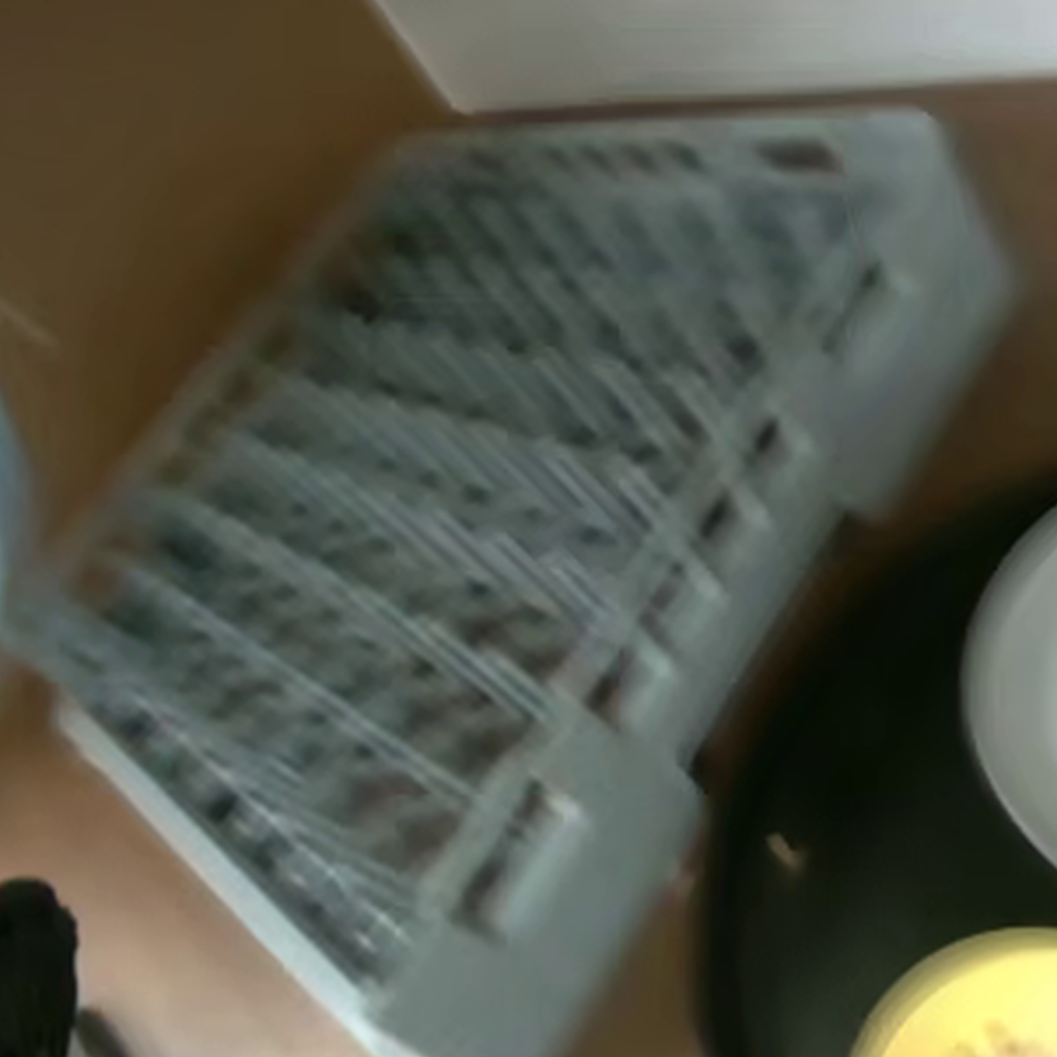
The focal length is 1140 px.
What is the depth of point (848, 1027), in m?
0.41
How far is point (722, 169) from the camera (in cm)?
64.6
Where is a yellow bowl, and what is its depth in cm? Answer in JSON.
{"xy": [1051, 985], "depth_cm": 35.1}
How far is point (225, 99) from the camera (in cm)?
92.6
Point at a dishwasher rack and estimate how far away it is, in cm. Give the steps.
Pixel: (397, 617)
Opposite edges: (238, 913), (724, 119)
Size in pixels = sqrt((724 - 238)^2 + (913 - 119)^2) = 931 px
Physical size: about 50.0 cm
Depth = focal length * physical size / size in pixels = 1140 * 50.0 / 931 = 61.2 cm
